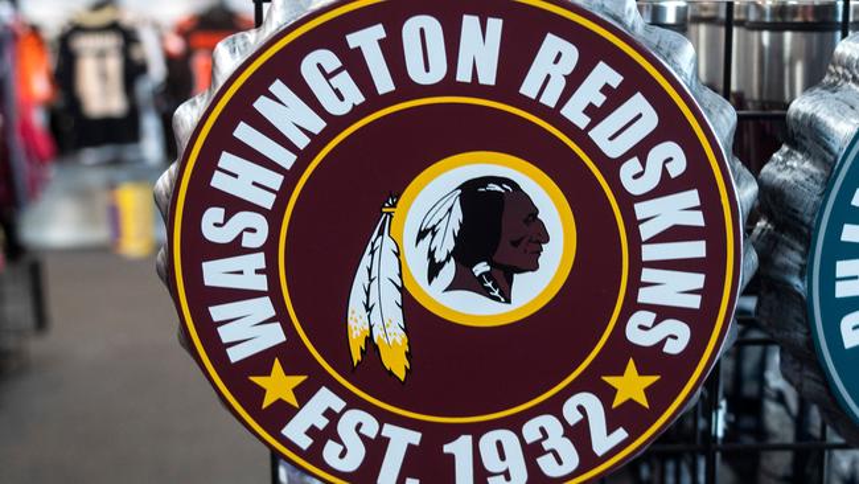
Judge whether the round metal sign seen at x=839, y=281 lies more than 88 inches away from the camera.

No.

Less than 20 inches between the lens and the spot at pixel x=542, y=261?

No.

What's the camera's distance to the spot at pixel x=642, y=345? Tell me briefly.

About 40.8 inches from the camera.

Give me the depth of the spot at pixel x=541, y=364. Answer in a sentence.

Its depth is about 41.0 inches.

